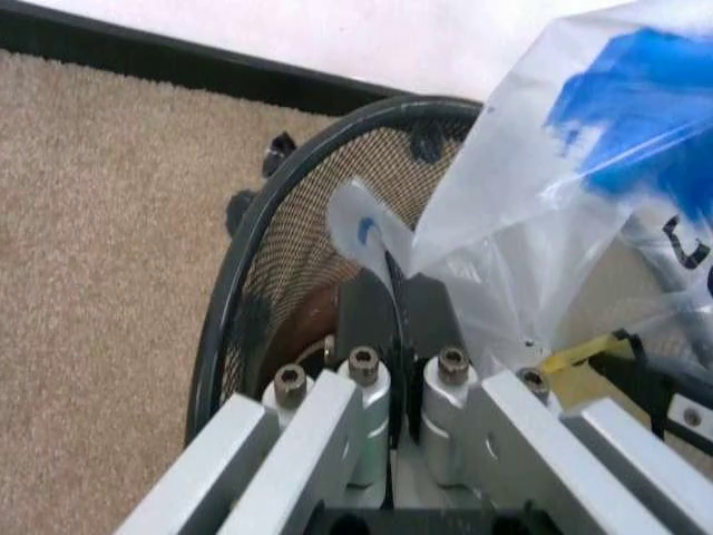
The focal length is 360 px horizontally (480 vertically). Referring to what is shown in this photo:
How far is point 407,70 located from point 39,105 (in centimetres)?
41.5

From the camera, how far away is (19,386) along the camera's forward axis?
307mm

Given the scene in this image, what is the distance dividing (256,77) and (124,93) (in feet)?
0.494

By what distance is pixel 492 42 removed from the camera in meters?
0.440

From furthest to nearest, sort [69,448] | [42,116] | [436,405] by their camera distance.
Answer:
[42,116] > [69,448] > [436,405]

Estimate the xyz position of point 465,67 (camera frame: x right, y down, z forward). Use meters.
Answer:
(0.143, -0.195, 0.464)

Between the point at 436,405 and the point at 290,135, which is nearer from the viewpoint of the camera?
the point at 436,405

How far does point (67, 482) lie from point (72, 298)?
12.3 centimetres

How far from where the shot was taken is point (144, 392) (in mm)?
333

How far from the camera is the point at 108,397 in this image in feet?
1.063

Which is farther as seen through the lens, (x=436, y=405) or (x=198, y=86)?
(x=198, y=86)

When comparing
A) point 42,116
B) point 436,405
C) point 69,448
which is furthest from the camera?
point 42,116

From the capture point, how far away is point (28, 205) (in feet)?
1.154

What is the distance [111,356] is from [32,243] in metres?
0.114

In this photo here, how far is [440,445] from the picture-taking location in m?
0.092

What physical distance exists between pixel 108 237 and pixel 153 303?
0.070 m

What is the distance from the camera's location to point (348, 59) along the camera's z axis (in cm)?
44.1

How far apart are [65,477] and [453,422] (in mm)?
352

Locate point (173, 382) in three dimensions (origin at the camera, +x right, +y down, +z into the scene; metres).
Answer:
(-0.172, 0.080, 0.343)

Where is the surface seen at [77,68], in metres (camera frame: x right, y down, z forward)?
(-0.313, -0.171, 0.406)

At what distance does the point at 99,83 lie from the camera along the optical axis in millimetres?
408

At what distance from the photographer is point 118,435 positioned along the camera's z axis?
31.7 centimetres
